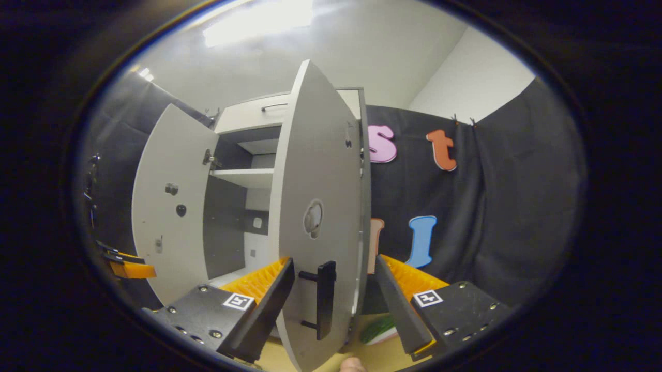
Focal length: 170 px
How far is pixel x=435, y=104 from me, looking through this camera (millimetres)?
about 1660 millimetres

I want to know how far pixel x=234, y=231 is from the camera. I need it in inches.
about 22.9 inches

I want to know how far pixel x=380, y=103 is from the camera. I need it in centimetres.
about 249.4 centimetres

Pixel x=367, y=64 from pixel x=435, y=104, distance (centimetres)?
about 110.7 centimetres

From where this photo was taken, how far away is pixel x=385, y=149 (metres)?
about 0.752 metres

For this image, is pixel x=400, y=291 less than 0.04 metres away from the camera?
no

